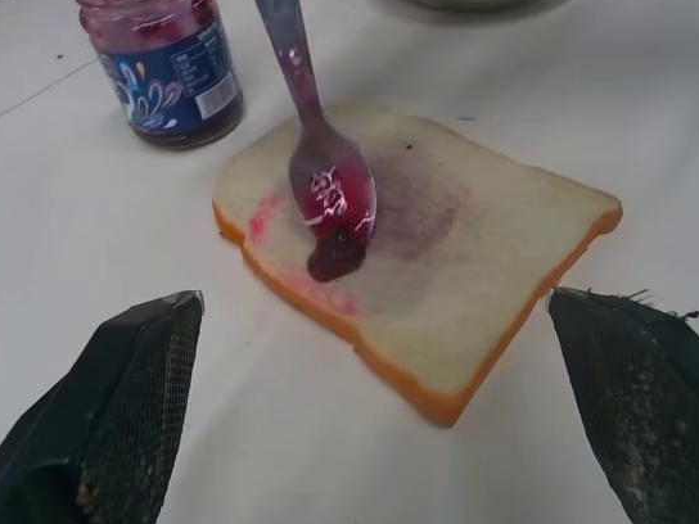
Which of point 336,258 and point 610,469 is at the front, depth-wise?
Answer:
point 610,469
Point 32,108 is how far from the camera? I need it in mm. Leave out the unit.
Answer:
290
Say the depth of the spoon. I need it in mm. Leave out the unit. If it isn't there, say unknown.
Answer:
161
